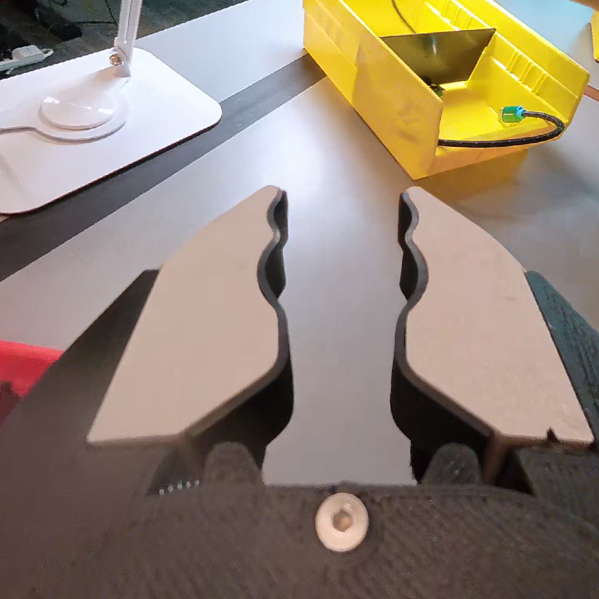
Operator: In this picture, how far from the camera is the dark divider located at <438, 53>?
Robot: 46.6 cm
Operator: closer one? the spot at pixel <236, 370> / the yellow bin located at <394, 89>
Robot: The spot at pixel <236, 370>
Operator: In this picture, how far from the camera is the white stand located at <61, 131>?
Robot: 39.6 cm
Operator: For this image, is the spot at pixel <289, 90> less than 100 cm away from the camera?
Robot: Yes
